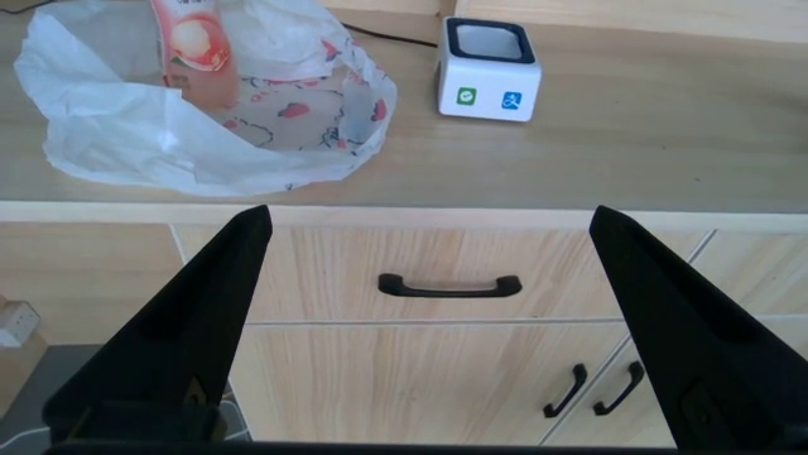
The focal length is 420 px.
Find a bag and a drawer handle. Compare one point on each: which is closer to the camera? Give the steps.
Bag: pixel (201, 127), depth ≈ 23.4 cm
Drawer handle: pixel (450, 293), depth ≈ 36.3 cm
Compare the depths: 23.4 < 36.3
Closer to the camera: bag
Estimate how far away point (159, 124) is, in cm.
23.5
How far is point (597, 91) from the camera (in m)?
0.50
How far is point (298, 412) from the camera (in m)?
0.55
